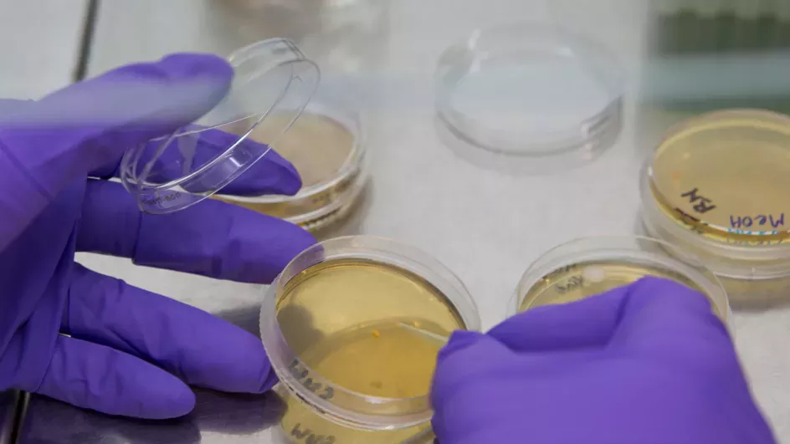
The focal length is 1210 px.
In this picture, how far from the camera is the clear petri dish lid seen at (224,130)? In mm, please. 514 mm
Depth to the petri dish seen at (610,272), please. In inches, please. 20.3 in
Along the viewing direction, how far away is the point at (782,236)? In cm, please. 49.8 cm
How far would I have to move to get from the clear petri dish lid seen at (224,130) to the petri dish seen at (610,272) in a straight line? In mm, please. 174 mm
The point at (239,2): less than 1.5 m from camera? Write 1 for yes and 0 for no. 1
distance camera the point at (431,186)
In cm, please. 55.2 cm
